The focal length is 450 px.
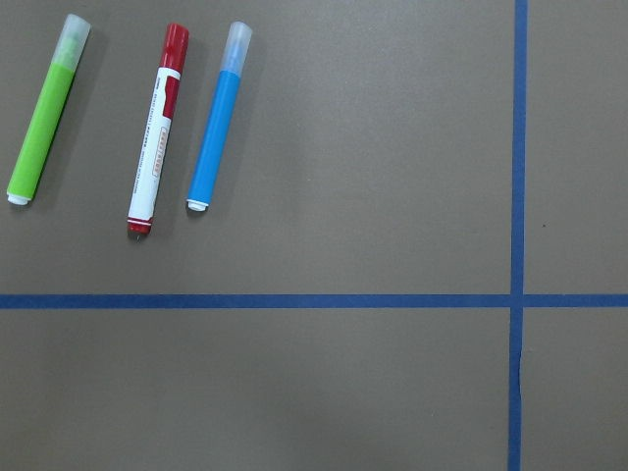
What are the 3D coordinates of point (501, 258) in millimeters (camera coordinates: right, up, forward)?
(142, -19, 342)

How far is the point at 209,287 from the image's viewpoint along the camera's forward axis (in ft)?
1.058

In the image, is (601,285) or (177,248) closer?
(177,248)

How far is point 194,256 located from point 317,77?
15.7 cm

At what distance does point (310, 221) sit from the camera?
0.329 metres

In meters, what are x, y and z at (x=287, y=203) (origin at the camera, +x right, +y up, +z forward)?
(-0.020, 0.022, 0.328)

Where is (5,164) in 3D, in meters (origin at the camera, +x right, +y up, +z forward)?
(-0.213, 0.048, 0.311)

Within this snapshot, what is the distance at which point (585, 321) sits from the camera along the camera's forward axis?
1.140ft

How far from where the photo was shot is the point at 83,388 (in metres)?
0.314

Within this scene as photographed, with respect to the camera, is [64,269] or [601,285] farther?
[601,285]

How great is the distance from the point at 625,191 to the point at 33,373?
1.498 ft

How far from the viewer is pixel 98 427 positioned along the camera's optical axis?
1.034 ft

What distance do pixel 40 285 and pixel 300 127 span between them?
0.213 m

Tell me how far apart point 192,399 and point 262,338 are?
0.214 ft

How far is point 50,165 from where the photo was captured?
314 millimetres

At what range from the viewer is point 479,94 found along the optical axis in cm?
34.1

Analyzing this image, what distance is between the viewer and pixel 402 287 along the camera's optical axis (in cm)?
33.5

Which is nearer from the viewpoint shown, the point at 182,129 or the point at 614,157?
the point at 182,129

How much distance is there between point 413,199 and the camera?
0.336 metres

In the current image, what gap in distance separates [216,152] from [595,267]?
0.298 metres

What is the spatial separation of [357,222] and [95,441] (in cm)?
24.0
